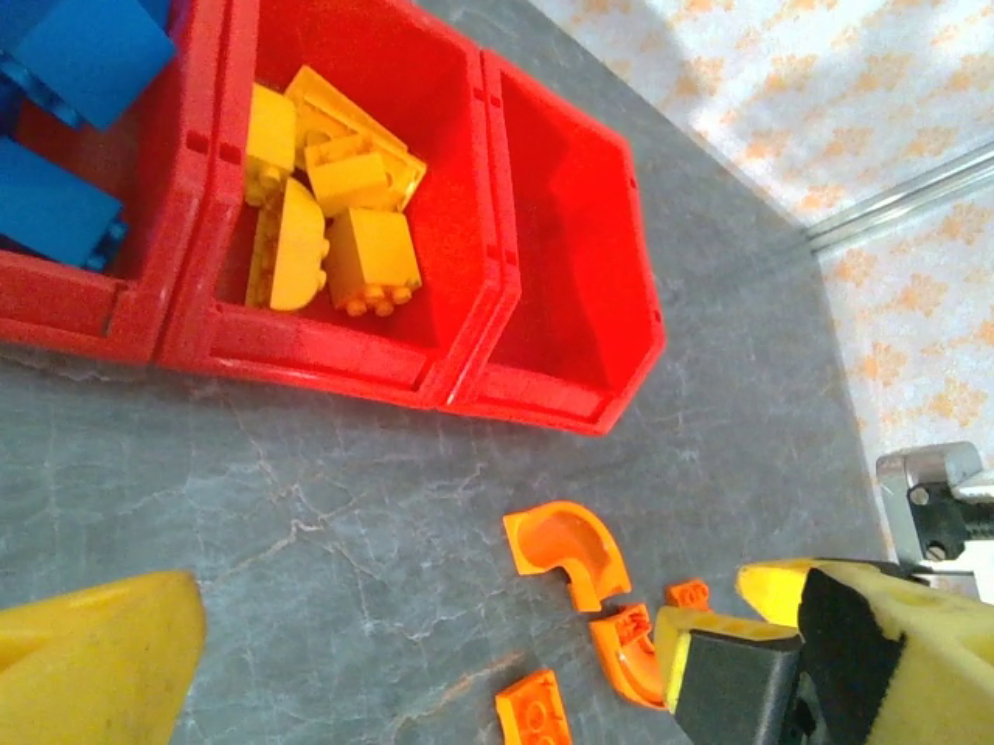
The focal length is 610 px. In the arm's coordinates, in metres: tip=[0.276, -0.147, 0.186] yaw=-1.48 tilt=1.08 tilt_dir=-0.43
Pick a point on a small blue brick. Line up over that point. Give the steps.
Small blue brick: pixel (84, 58)
Spot straight below the gripper: (164, 628)
Gap right in the image ≈ -0.074 m
Gap up in the image ≈ 0.157 m
Image right, in the arm's axes = (cos(yaw), sin(yaw)) = (cos(-1.48), sin(-1.48)) = (0.091, -0.996)
Image up, in the arm's axes = (-sin(yaw), cos(yaw)) = (0.996, 0.091)
Move = gap right × image right + gap up × image up = -0.074 × (0.091, -0.996) + 0.157 × (0.996, 0.091) = (0.150, 0.088) m
Goal = tip + move = (0.276, -0.147) + (0.150, 0.088) = (0.426, -0.059) m
Distance to move = √(0.150² + 0.088²) = 0.174 m
Lined up already (within 0.02 m)? 0.174 ≥ 0.02, so no
